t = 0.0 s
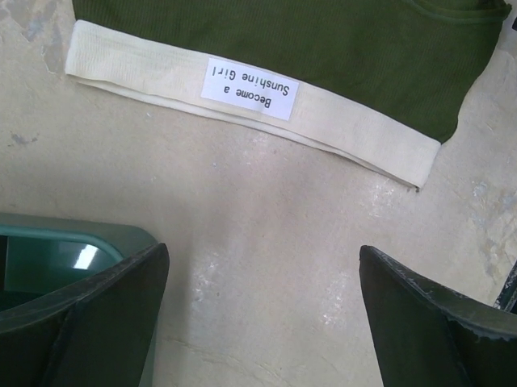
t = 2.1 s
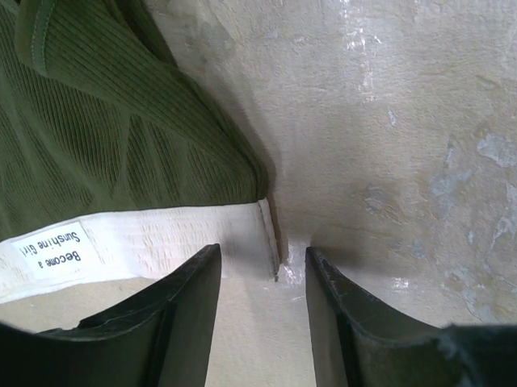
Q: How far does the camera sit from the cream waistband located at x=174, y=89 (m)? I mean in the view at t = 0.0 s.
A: Its depth is about 0.250 m.
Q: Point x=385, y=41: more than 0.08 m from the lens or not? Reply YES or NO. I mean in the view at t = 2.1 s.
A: YES.
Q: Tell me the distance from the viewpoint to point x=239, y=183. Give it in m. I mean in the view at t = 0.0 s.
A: Somewhere near 0.254 m.
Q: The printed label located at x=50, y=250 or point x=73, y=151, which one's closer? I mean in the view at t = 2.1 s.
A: Point x=73, y=151, it seems.
